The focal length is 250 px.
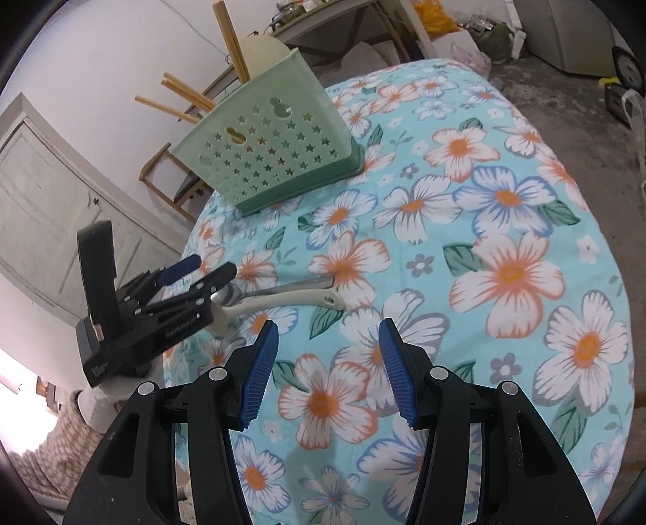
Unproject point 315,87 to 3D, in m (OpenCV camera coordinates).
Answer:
(-0.013, -0.163, 0.184)

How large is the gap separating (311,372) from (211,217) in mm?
319

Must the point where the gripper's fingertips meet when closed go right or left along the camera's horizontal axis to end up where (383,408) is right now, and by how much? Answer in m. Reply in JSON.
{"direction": "right", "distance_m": 0.029}

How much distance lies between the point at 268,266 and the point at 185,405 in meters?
0.175

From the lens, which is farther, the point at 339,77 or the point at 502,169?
the point at 339,77

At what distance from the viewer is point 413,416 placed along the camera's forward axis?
6.6cm

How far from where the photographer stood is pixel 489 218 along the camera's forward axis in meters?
0.137

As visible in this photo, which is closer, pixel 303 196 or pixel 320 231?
pixel 320 231

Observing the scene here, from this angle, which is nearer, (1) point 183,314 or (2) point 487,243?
(2) point 487,243

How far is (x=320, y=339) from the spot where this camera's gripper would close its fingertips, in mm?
40

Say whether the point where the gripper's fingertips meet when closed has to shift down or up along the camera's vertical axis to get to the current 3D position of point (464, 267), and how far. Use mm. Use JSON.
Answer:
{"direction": "up", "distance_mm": 36}

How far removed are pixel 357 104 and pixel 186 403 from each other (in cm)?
36.2

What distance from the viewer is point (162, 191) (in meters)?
1.293

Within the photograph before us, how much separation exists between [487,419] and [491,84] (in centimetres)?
36.6

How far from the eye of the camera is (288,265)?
0.727ft

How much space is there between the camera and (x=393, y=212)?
0.185 m

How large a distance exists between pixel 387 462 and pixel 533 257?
143 mm

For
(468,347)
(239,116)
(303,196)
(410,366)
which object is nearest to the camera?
(410,366)

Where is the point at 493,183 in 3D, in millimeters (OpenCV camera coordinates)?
(117, -59, 143)

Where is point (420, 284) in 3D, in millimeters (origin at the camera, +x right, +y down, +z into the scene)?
(56, 11, 147)

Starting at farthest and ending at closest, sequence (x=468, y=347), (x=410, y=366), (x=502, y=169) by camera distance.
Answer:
(x=502, y=169) > (x=468, y=347) > (x=410, y=366)

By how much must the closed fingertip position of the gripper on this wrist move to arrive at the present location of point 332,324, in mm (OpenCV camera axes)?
(1, 4, 38)

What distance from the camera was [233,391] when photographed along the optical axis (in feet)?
0.240

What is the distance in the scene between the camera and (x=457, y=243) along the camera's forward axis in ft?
0.473

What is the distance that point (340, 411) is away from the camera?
13.2cm

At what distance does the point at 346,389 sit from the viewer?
139 mm
